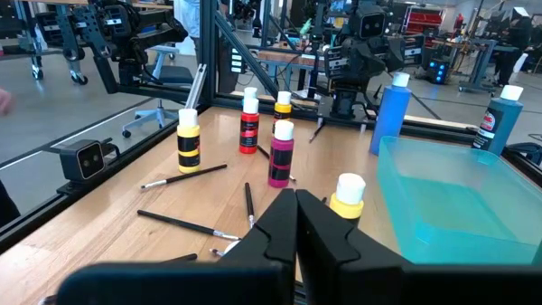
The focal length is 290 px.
I need to know if point [7, 11] is closer than 5.4 feet to the camera. no
Farther one, point [47, 126] or point [57, 178]? point [47, 126]
Which has more distance from the camera: point [133, 126] or point [105, 273]? point [133, 126]
